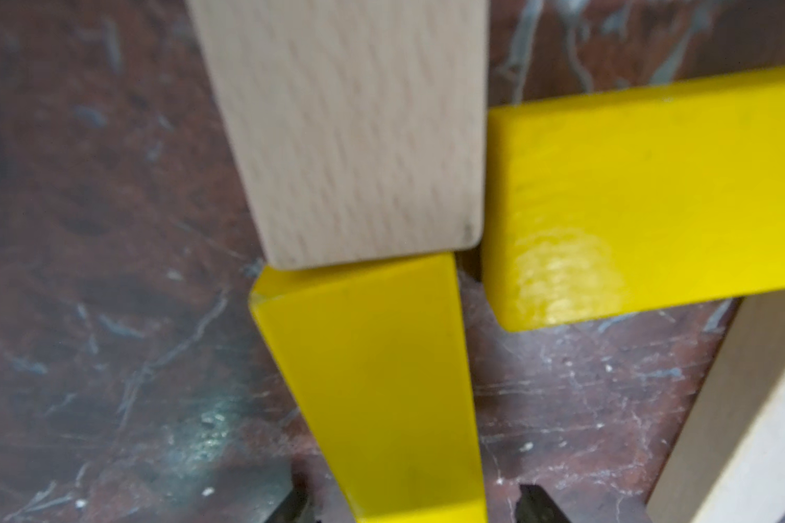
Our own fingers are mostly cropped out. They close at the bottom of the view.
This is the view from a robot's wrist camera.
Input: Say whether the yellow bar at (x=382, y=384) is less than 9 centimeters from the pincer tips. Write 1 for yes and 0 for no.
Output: 1
